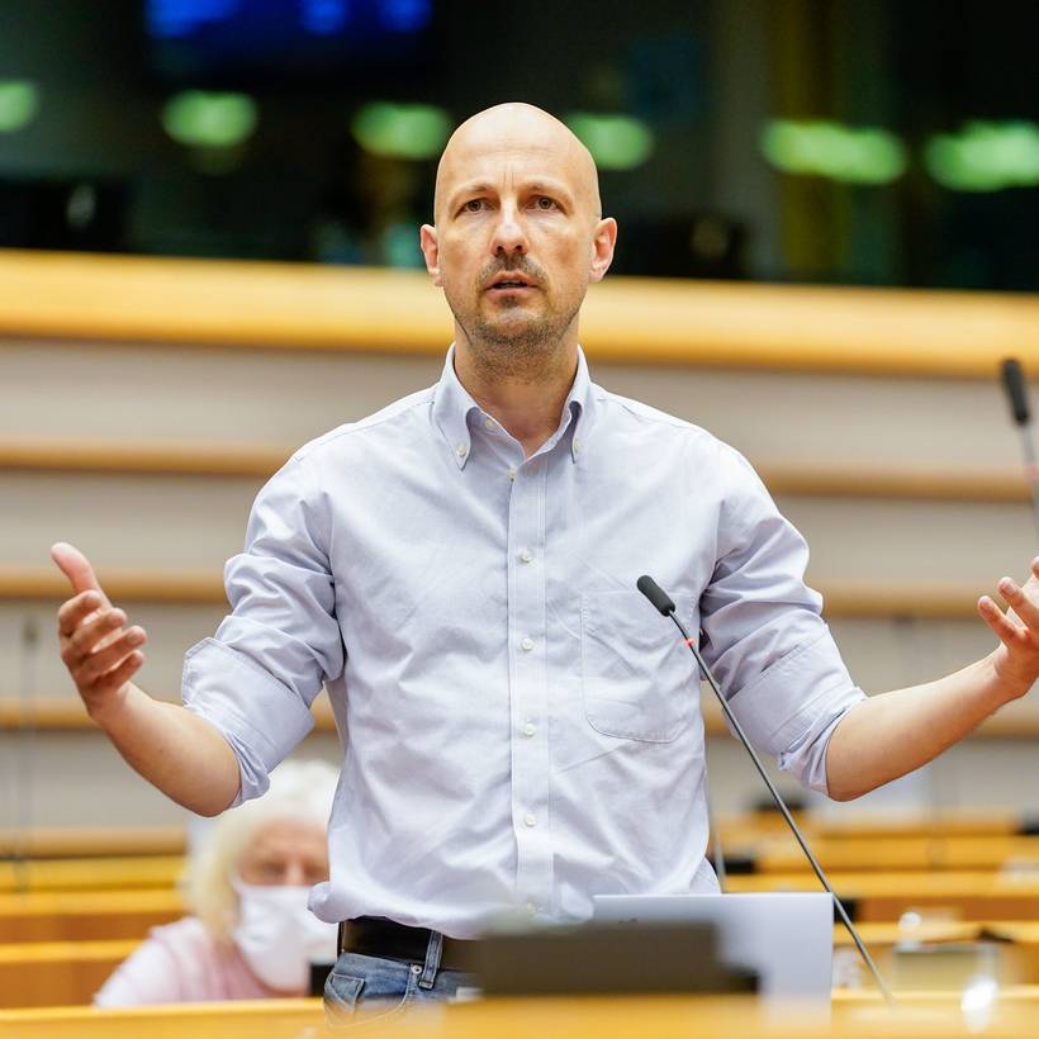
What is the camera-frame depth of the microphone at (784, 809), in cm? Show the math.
Opposite edges: (640, 576), (884, 983)
Physical size across the view ≈ 41.9 cm
Size in the image = √((884 − 640)² + (983 − 576)²) = 475 px
Focal length ≈ 7110 px
Distance from the camera = focal length × physical size / size in the image = 7110 × 41.9 / 475 = 627.2 cm
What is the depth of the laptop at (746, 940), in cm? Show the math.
Opposite edges: (592, 915), (835, 915)
Physical size across the view ≈ 20.7 cm
Size in the image = 835 − 592 = 243 px
Distance from the camera = focal length × physical size / size in the image = 7110 × 20.7 / 243 = 605.7 cm
